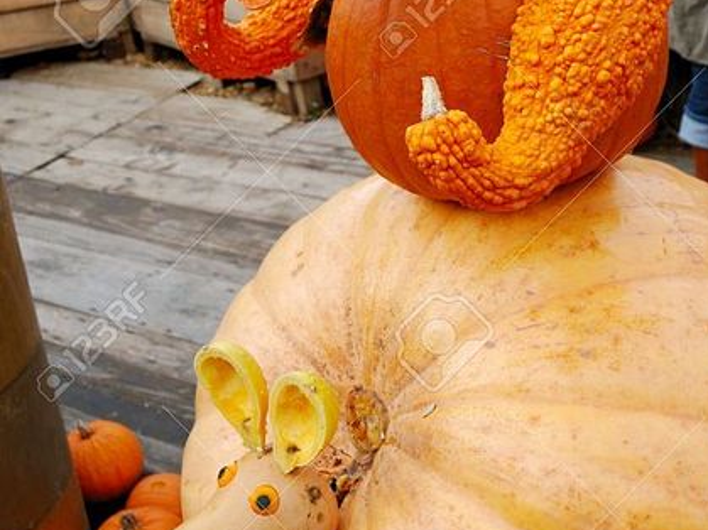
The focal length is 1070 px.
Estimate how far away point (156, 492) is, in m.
2.174
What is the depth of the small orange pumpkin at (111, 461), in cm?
223.2
